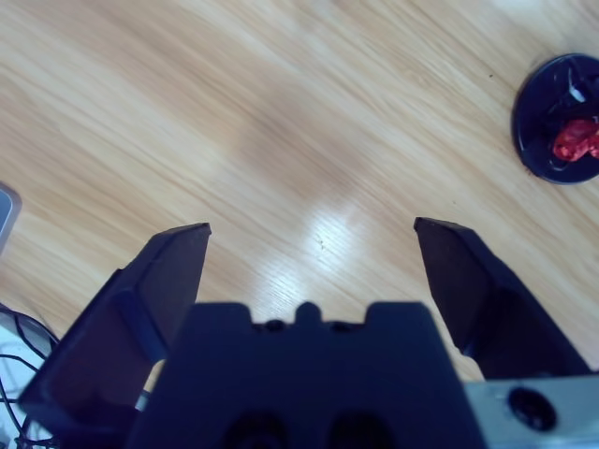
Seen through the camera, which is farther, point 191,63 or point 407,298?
point 407,298

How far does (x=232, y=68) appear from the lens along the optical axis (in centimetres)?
22.8

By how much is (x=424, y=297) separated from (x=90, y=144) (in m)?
0.334

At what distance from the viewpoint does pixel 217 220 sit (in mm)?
253

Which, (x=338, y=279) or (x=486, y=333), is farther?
(x=338, y=279)

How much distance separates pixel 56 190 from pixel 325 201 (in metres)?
0.240

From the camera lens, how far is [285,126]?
238 mm

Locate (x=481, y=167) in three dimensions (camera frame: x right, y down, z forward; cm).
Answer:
(15.6, -6.3, 24.8)

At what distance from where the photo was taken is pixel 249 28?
8.76 inches

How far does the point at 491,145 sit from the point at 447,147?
1.56 inches

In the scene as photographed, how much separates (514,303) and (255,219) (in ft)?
0.687

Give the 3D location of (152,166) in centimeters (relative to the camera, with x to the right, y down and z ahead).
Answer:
(-13.5, -6.3, 24.1)

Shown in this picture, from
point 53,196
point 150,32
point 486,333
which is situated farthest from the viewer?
point 53,196

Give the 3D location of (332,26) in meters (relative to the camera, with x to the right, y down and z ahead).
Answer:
(0.021, -0.171, 0.224)

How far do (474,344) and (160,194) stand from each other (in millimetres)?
253

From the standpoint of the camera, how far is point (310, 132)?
0.239 meters

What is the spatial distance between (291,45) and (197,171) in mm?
130

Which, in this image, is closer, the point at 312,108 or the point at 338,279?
the point at 312,108

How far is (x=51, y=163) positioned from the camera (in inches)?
9.40

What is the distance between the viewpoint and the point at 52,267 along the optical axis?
0.843 feet

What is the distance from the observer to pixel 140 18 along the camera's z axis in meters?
0.219

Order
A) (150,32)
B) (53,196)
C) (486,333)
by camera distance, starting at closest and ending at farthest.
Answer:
(486,333) → (150,32) → (53,196)

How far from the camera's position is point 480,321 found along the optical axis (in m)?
0.080
